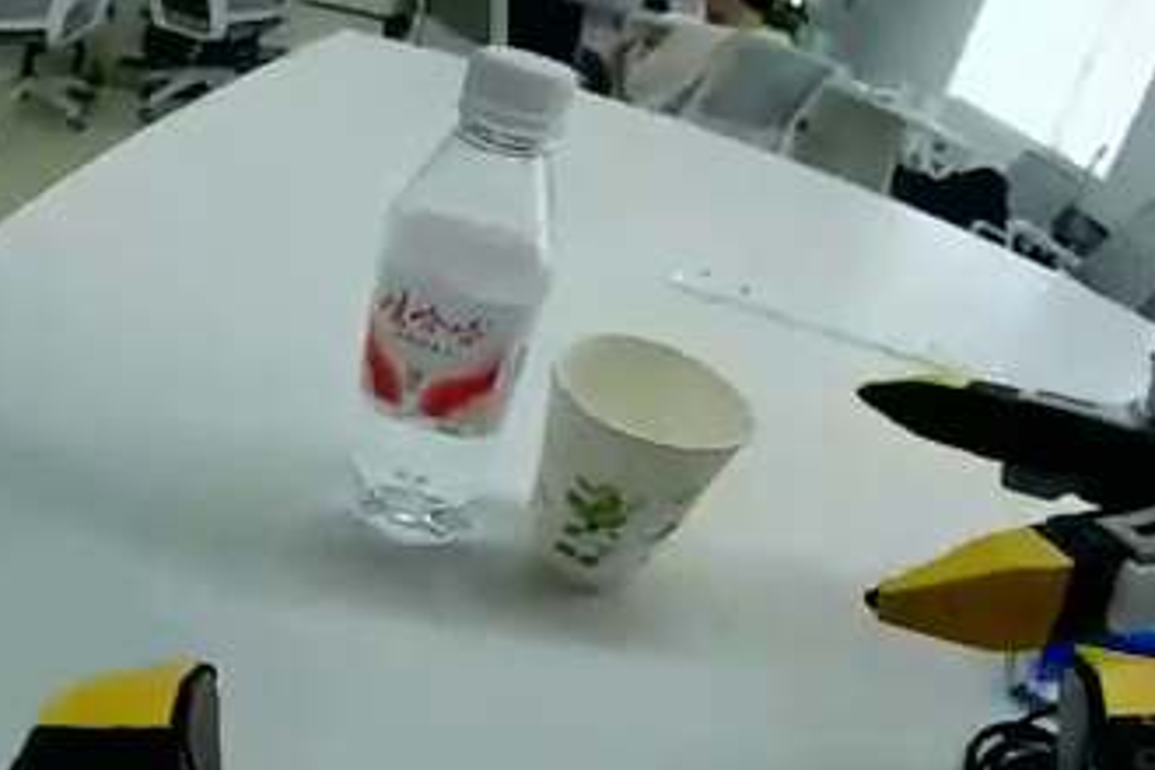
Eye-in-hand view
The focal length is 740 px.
> how far is it the white table at column 124, row 404 to the white paper cup at column 628, row 456
(in inches)
8.6 inches
> How far should the jaws open to grab the white paper cup at column 628, row 456? (in inches)
2.6 inches
> How long is the white paper cup at column 628, row 456, measured along its longest visible side? (in inches)
3.8 inches
> What is the depth value of the white table at column 124, row 404? (in inches)
10.6 inches
